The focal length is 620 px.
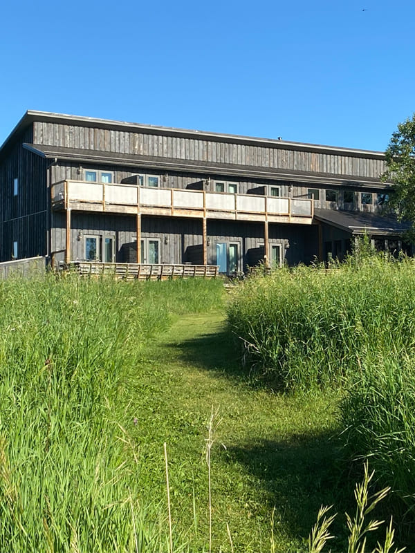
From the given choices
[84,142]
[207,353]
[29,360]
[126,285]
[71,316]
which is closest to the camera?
[29,360]

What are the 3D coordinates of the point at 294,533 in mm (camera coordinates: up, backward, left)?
(-2215, -5367, -746)

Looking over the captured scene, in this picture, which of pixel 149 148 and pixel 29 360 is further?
pixel 149 148

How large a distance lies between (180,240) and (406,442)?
2529 cm

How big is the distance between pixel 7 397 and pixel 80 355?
1.68m

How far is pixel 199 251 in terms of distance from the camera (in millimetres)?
29609

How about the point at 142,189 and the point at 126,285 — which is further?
the point at 142,189

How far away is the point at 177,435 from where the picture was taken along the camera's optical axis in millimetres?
7414

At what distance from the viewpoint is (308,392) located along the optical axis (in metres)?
8.95

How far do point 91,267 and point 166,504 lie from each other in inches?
769

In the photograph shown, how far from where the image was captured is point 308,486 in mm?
6305

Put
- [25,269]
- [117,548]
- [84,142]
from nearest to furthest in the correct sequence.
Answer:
[117,548]
[25,269]
[84,142]

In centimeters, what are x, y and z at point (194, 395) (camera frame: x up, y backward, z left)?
(-175, -922, 20)

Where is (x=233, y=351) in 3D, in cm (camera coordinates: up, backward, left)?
(-142, -1184, -49)

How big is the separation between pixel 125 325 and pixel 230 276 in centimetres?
1900

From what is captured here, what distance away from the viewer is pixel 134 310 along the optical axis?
12828 millimetres

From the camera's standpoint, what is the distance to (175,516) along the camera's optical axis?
5426mm

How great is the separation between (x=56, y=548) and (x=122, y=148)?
28.7 m

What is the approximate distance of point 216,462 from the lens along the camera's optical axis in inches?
271

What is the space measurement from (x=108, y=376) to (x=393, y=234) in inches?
1052

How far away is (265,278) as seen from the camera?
1315cm

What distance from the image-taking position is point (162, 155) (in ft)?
104
